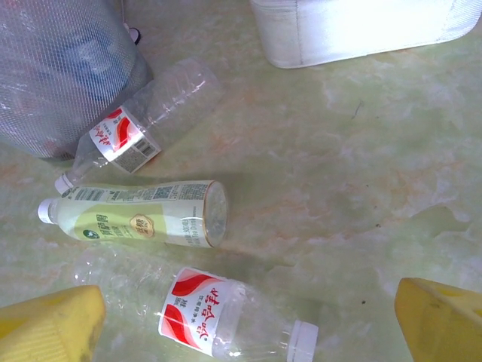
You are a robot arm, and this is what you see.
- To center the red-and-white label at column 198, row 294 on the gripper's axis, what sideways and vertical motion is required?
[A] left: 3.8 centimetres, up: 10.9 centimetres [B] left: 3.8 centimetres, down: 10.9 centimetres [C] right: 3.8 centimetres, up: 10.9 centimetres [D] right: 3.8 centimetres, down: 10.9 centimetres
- B
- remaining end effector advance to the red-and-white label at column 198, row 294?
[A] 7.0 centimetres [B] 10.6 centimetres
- B
